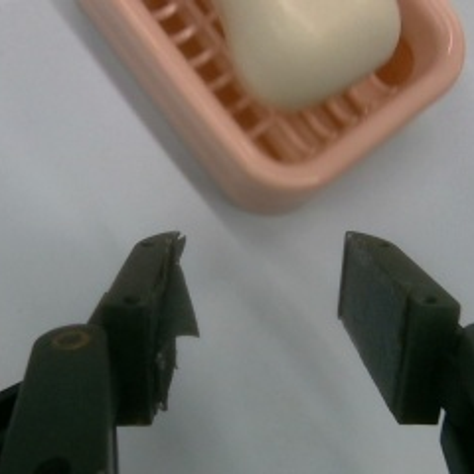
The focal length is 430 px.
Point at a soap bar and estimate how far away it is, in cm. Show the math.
Pixel: (309, 44)
Edges: (234, 55), (390, 55)
Span in pixels = 390 - 234 = 156 px
Actual span ≈ 4.3 cm
Distance = focal length · actual span / span in pixels = 430 · 4.3 / 156 = 11.9 cm
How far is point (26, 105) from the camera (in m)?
0.143
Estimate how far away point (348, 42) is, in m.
0.111
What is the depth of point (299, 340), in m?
0.147
